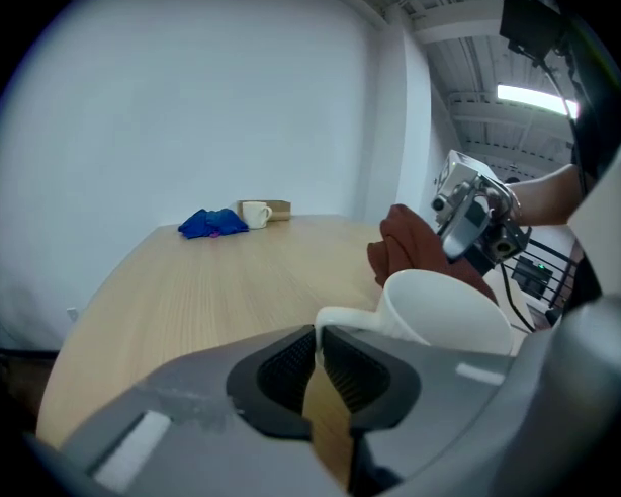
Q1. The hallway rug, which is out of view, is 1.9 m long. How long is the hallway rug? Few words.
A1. 1.9 m

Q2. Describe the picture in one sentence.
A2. A gripper holds a white mug by its handle near a wooden table with a blue cloth, another mug and a cardboard box, while a second gripper device is held by a person on the right.

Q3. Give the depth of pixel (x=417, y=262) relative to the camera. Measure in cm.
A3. In camera coordinates, pixel (x=417, y=262) has a depth of 11.6 cm.

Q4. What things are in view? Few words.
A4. Table, white mugs, blue cloth, brown cloth, cardboard box, grippers

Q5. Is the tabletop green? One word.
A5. No

